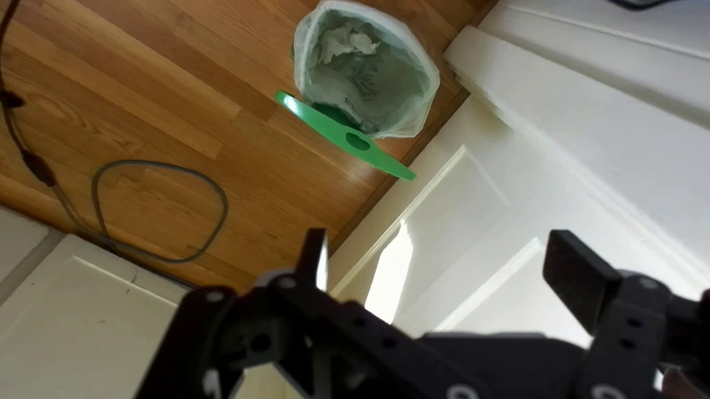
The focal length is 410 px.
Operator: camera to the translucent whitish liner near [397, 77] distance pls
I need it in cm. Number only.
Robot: 91.5
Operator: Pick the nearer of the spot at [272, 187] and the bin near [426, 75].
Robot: bin near [426, 75]
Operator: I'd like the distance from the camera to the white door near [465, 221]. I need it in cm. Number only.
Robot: 81.1
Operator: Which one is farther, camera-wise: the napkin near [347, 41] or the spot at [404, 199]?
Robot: spot at [404, 199]
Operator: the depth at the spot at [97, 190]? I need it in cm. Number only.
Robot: 110.0
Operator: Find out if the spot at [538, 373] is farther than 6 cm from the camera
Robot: yes
